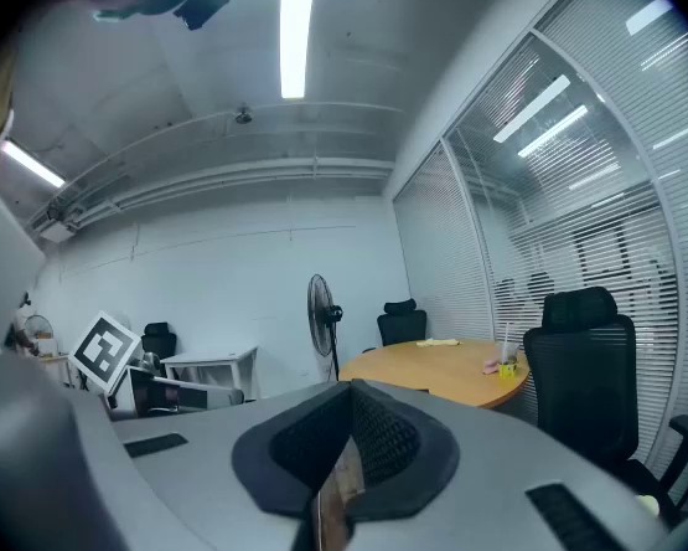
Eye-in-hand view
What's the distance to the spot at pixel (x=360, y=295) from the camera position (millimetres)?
2272 millimetres.
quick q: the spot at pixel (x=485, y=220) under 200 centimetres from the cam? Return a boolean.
True
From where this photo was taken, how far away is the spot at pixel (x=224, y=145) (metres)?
2.213 metres.
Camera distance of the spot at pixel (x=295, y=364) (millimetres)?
2052 millimetres.
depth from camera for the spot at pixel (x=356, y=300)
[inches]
88.8 inches.
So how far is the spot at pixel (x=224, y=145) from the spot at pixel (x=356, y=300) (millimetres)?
2909 millimetres.
